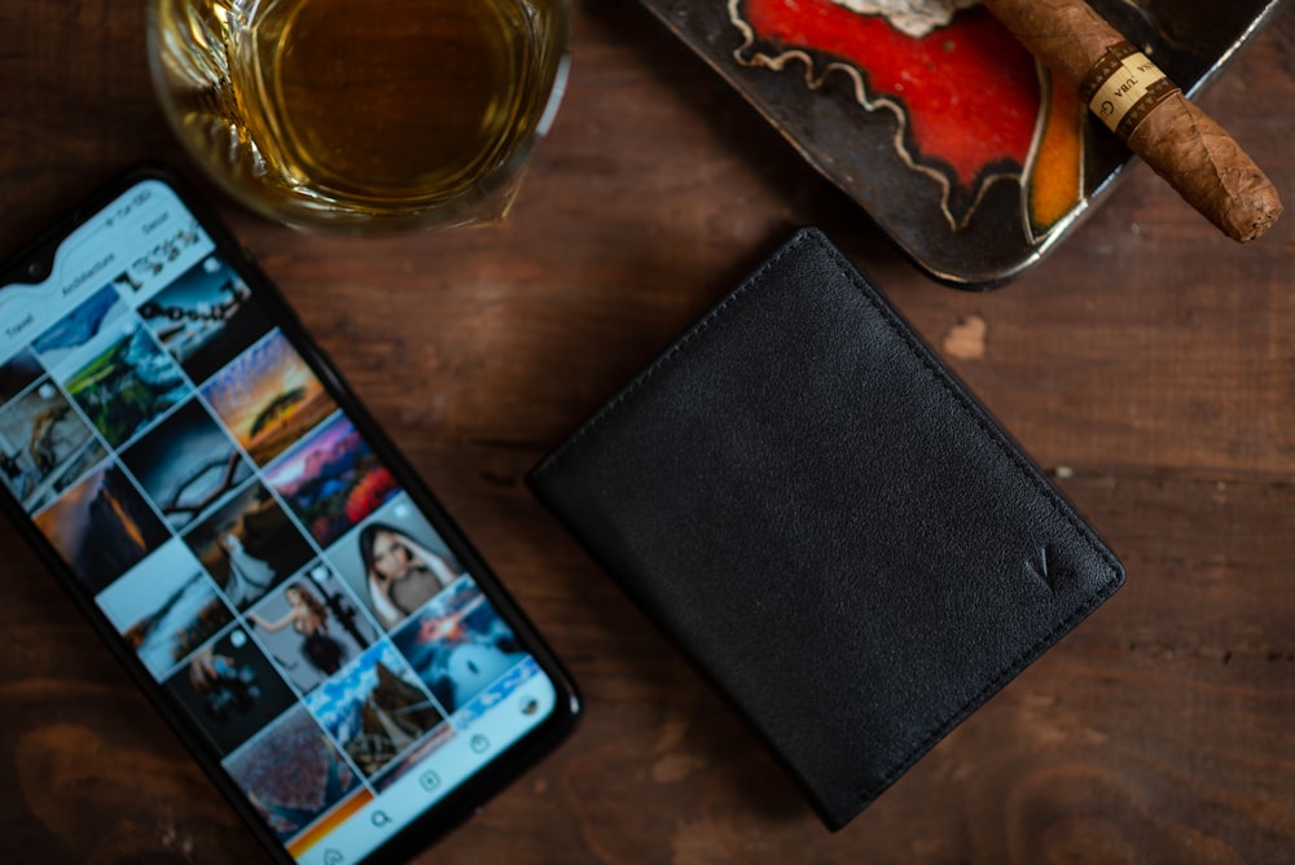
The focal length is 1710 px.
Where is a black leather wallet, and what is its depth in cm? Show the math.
Position in the image: (829, 525)
Endpoints: (663, 354), (990, 696)
Apparent size = √((990 - 663)² + (696 - 354)²) = 473 px
True size ≈ 10.9 cm
Distance = focal length · true size / apparent size = 1710 · 10.9 / 473 = 39.4 cm
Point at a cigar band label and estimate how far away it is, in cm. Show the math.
Position in the image: (1124, 88)
Endpoints: (1102, 122), (1146, 56)
Apparent size = √((1146 - 1102)² + (122 - 56)²) = 79 px
True size ≈ 1.8 cm
Distance = focal length · true size / apparent size = 1710 · 1.8 / 79 = 39.0 cm
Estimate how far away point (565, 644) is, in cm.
42.1
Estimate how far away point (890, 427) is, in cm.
39.4
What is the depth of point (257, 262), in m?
0.417
